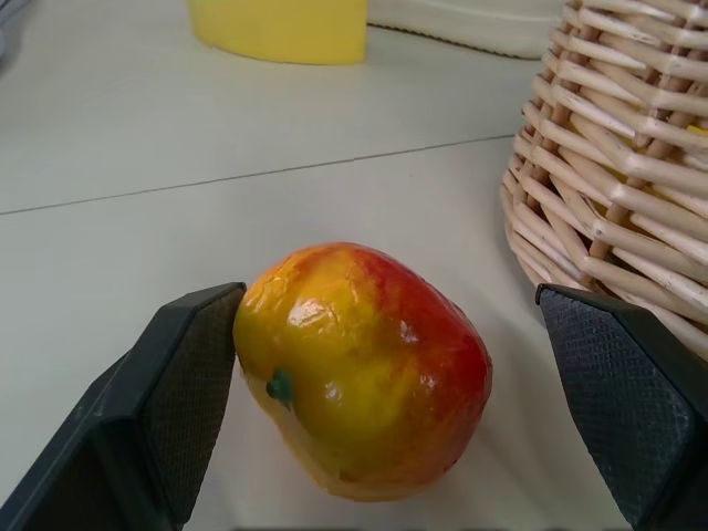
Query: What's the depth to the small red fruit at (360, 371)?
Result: 3.0 inches
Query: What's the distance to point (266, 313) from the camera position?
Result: 3.3 inches
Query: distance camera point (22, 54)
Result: 11.1 inches
